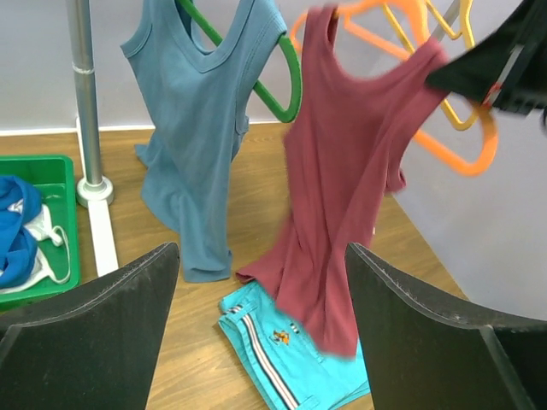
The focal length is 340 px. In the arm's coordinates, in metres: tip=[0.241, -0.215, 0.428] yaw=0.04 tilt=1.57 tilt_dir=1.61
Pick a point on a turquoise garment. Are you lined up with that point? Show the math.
Turquoise garment: at (197, 89)
Where the gripper would land if lowered straight down: (168, 408)
Error right in the image: about -0.055 m (measured parallel to the ground, though from here the point appears right of the landing spot)
Error up in the image: about 0.305 m
Image right, in the arm's axes = (cos(yaw), sin(yaw)) = (cos(0.04), sin(0.04)) = (0.999, 0.040)
Image up, in the arm's axes = (-sin(yaw), cos(yaw)) = (-0.040, 0.999)
Move = error right * image right + error up * image up = -0.055 * (0.999, 0.040) + 0.305 * (-0.040, 0.999) = (-0.067, 0.302) m
New position = tip + move = (0.241, -0.215) + (-0.067, 0.302) = (0.174, 0.087) m
Distance to move = sqrt((-0.067)^2 + 0.302^2) = 0.309 m
Lined up (within 0.02 m)? 0.309 >= 0.02, so no
